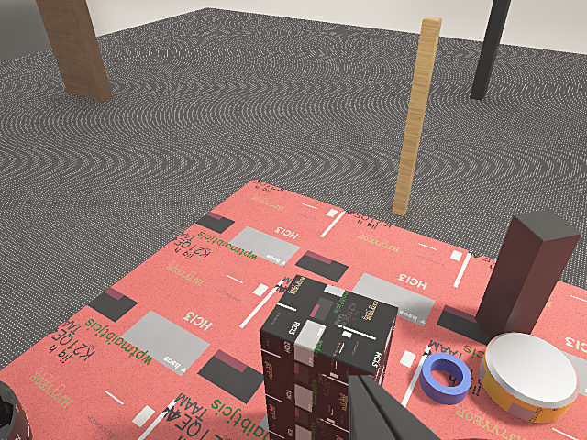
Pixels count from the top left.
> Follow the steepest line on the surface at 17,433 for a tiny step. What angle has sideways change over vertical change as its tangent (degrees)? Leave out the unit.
3
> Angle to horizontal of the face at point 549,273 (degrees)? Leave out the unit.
90
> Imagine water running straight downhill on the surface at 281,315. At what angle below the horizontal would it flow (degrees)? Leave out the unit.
0
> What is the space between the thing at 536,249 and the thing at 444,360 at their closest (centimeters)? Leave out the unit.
6.0
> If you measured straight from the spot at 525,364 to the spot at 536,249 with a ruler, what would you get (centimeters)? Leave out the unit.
11.8
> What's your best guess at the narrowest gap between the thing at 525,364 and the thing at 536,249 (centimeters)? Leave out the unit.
0.5
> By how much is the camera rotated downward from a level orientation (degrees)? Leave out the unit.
37
